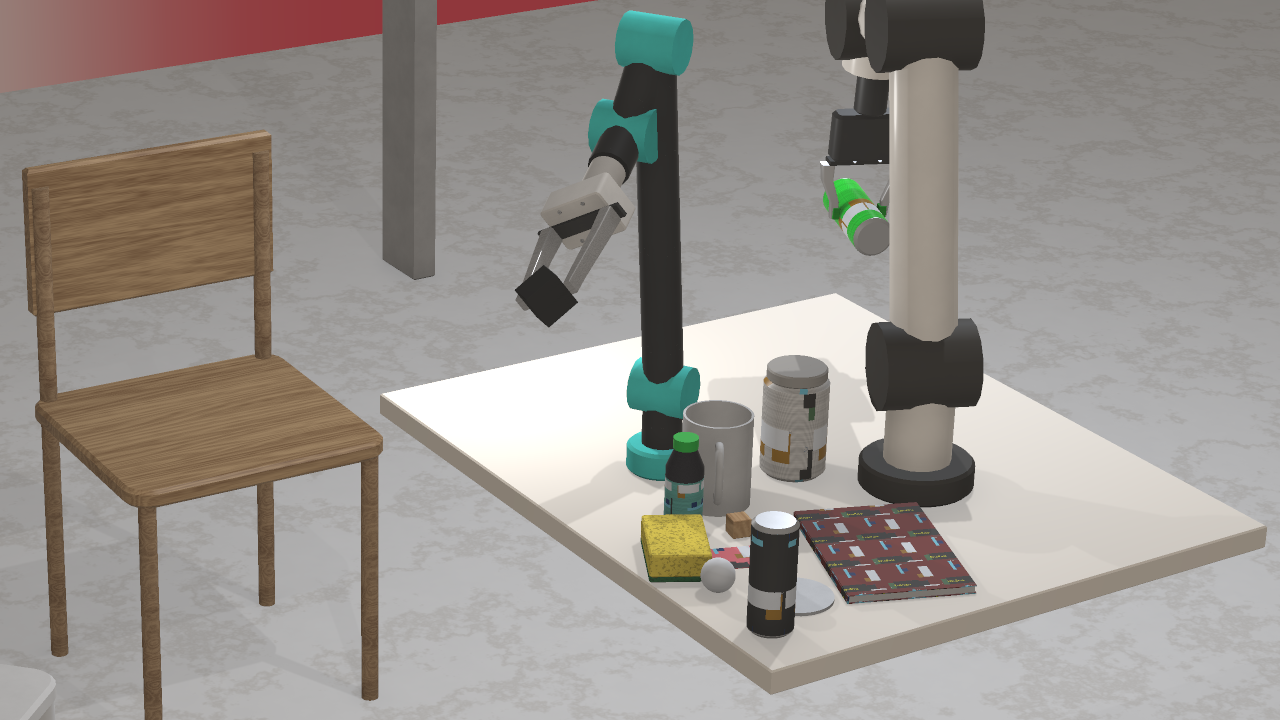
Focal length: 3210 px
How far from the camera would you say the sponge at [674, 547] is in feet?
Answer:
12.0 feet
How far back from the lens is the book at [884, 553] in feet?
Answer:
12.2 feet
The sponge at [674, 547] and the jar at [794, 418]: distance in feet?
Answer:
1.0 feet
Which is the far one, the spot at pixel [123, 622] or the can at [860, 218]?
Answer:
the spot at pixel [123, 622]
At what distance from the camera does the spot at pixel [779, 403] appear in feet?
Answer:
12.7 feet
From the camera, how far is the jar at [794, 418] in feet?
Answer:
12.7 feet
